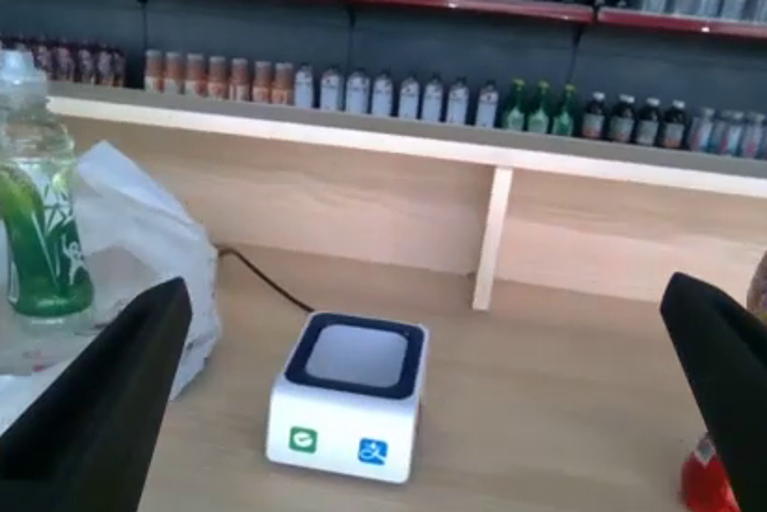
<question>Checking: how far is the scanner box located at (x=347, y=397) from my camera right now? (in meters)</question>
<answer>~0.348 meters</answer>
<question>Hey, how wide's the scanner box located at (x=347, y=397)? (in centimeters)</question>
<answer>~8.5 centimeters</answer>
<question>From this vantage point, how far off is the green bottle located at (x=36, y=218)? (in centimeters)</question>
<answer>~45.8 centimeters</answer>
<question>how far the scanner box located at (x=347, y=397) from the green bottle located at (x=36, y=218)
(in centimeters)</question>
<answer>~29.3 centimeters</answer>
